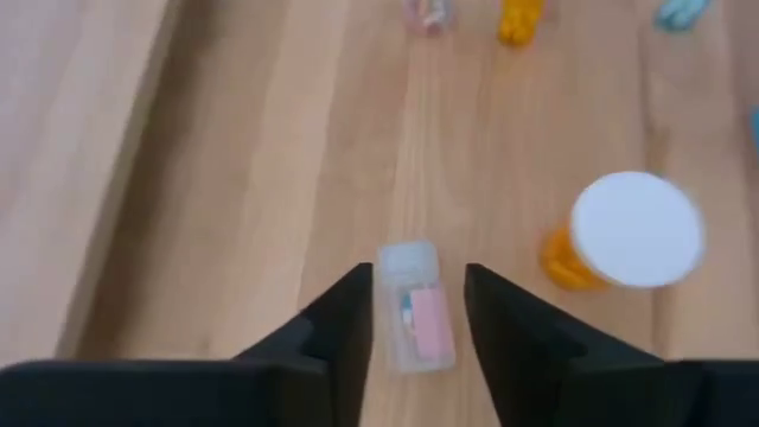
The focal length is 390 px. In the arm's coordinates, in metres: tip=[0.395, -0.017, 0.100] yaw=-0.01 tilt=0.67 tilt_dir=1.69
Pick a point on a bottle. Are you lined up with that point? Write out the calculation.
Bottle: at (420, 336)
Where the gripper would land, going straight down: (422, 310)
Gap right in the picture ≈ -0.001 m
Gap up in the picture ≈ -0.013 m
Picture right, in the arm's axes = (cos(yaw), sin(yaw)) = (cos(-0.01), sin(-0.01)) = (1.000, -0.010)
Picture up, in the arm's axes = (-sin(yaw), cos(yaw)) = (0.010, 1.000)
Move = gap right × picture right + gap up × picture up = -0.001 × (1.000, -0.010) + (-0.013) × (0.010, 1.000) = (-0.001, -0.013) m
New position = tip + move = (0.395, -0.017) + (-0.001, -0.013) = (0.394, -0.030) m
Length of the move = √((-0.001)² + (-0.013)²) = 0.013 m
Lined up (within 0.02 m)? 0.013 < 0.02, so yes
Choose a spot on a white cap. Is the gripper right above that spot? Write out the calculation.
White cap: at (636, 217)
Where the gripper would land, going straight down: (422, 310)
Gap right in the picture ≈ 0.081 m
Gap up in the picture ≈ 0.027 m
Picture right, in the arm's axes = (cos(yaw), sin(yaw)) = (cos(-0.01), sin(-0.01)) = (1.000, -0.010)
Picture up, in the arm's axes = (-sin(yaw), cos(yaw)) = (0.010, 1.000)
Move = gap right × picture right + gap up × picture up = 0.081 × (1.000, -0.010) + 0.027 × (0.010, 1.000) = (0.081, 0.026) m
New position = tip + move = (0.395, -0.017) + (0.081, 0.026) = (0.476, 0.009) m
Length of the move = √(0.081² + 0.026²) = 0.085 m
Lined up (within 0.02 m)? 0.085 ≥ 0.02, so no
